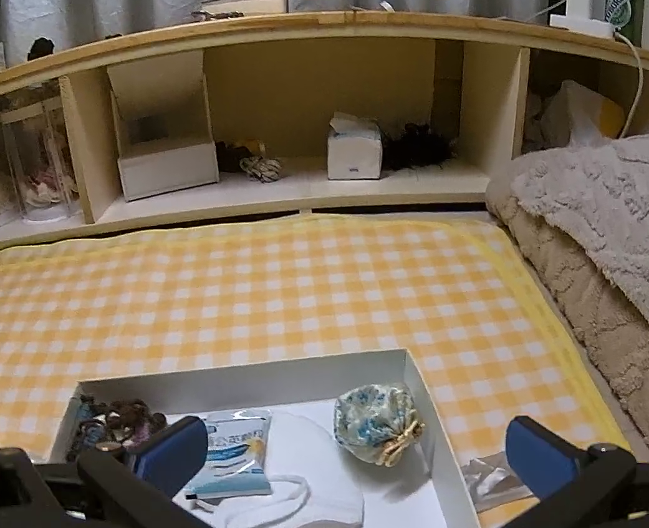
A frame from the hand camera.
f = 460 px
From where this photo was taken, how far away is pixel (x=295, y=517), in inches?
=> 12.0 in.
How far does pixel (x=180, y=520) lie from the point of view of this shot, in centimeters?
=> I'd say 6.0 cm.
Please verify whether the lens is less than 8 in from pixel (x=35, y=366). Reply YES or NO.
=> NO
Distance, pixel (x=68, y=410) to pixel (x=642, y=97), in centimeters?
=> They're about 105.1 cm apart.
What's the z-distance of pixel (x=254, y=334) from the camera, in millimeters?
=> The depth is 505 mm.
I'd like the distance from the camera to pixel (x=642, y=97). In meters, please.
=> The camera is 0.727 m from pixel (x=642, y=97).
